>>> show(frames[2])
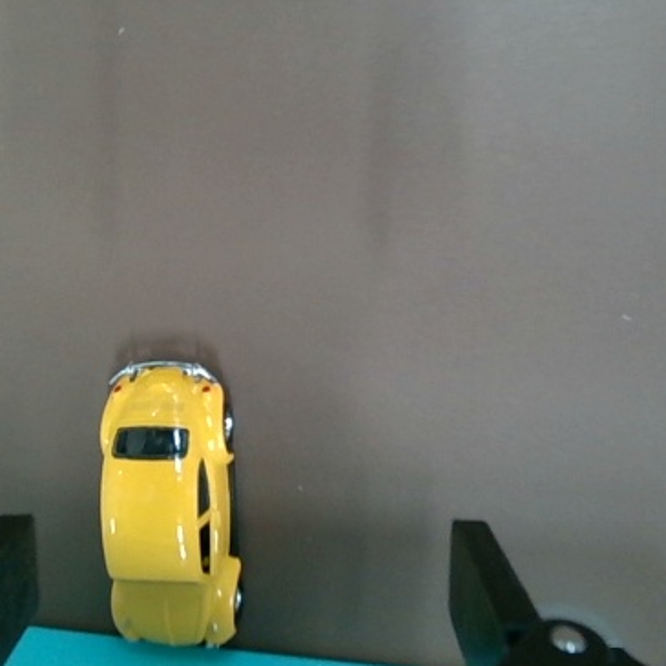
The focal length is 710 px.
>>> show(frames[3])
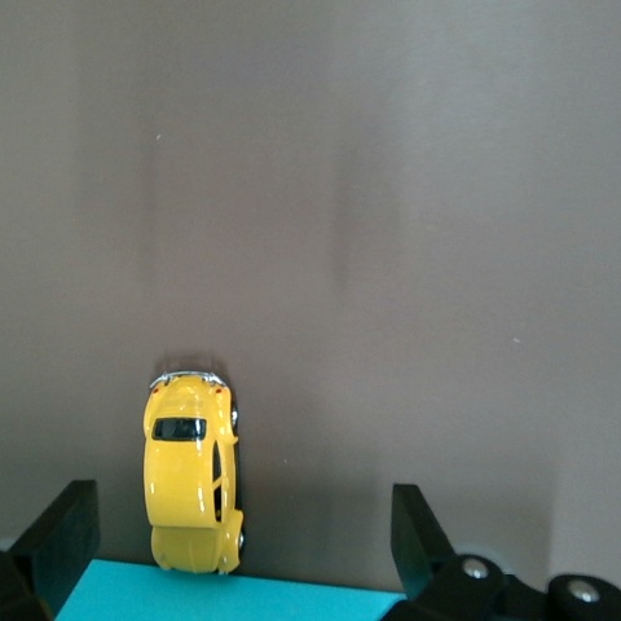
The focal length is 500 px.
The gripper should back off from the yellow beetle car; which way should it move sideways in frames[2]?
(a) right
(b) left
a
